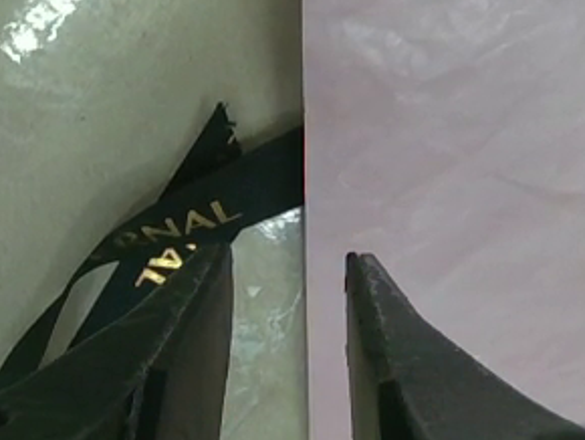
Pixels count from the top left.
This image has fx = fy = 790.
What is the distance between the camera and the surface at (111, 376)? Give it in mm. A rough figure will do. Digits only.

88

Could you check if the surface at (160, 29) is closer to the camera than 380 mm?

yes

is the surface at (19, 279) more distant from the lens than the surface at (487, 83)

yes

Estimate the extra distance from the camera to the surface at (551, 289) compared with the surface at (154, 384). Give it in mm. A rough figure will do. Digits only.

148

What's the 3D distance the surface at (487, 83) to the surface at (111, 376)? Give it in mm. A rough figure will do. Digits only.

144

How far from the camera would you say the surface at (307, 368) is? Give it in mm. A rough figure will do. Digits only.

252

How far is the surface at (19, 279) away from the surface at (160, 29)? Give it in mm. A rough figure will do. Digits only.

85

